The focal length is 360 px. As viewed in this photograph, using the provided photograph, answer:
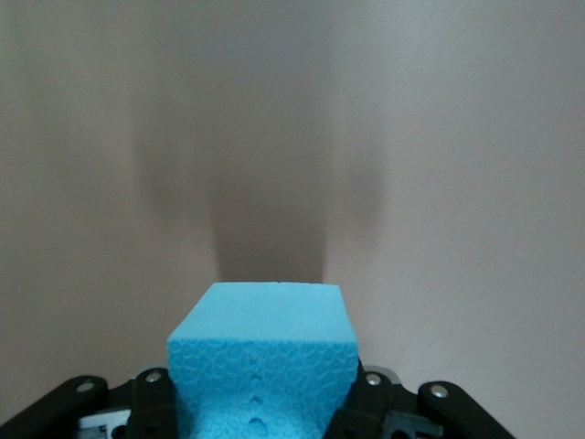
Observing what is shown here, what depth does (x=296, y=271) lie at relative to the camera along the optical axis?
21.2 centimetres

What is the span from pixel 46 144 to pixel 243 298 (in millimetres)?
184

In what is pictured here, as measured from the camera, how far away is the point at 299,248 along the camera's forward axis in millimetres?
210

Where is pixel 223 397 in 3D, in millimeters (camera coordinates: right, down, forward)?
(-21, 52, 105)

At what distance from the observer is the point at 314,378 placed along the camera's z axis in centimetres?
10.5

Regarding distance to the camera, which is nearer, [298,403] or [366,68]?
[298,403]

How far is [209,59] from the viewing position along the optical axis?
0.205 m

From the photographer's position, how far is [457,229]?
0.196 meters

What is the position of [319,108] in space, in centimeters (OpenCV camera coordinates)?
(1.4, -6.5, 19.9)

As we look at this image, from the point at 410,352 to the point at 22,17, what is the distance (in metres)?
0.312

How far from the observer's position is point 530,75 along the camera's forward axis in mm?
182

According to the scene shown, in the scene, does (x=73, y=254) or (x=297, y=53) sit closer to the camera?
(x=297, y=53)

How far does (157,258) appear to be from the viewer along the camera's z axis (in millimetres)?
224

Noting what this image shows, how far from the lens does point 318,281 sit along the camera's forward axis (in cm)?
21.0

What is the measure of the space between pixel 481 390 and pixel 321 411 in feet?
0.477

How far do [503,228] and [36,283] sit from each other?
0.296 meters
